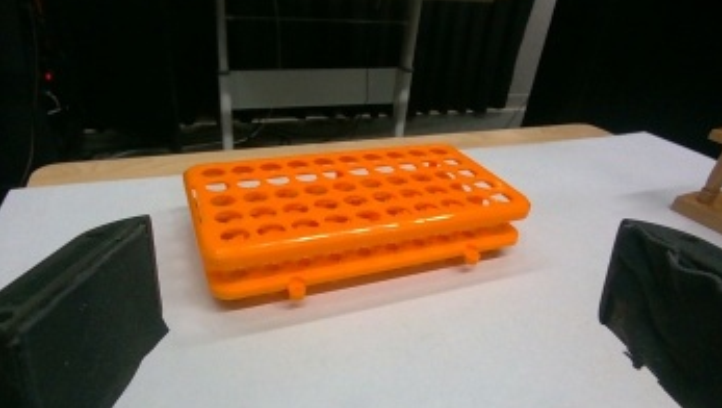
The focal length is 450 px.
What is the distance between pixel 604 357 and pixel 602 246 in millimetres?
141

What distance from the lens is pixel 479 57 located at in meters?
2.534

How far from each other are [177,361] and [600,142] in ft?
1.993

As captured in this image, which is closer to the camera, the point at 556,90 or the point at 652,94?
the point at 652,94

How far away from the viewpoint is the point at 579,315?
314 mm

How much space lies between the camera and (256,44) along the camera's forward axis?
1909mm

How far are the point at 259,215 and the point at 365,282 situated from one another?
0.290 feet

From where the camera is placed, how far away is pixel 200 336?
10.27 inches

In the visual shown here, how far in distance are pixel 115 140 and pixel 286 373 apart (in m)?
1.992

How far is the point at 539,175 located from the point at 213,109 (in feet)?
6.299

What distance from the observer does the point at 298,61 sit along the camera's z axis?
2.045 metres

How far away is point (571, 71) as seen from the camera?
1510 millimetres

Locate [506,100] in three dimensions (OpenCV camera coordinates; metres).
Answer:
(0.880, -0.624, 2.811)

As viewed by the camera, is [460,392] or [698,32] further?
[698,32]

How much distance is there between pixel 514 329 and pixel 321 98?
173.0 cm

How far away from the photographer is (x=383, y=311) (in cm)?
29.7

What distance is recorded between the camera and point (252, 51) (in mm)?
1913

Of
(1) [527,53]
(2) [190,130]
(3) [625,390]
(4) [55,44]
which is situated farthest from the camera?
(1) [527,53]

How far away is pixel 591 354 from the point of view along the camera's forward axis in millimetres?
283

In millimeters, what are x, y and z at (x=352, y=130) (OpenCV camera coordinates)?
(-45, -374, 2315)

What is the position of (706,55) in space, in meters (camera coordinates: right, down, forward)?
(0.809, -0.349, 1.109)

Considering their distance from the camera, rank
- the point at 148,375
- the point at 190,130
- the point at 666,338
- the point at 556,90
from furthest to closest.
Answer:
the point at 190,130
the point at 556,90
the point at 148,375
the point at 666,338
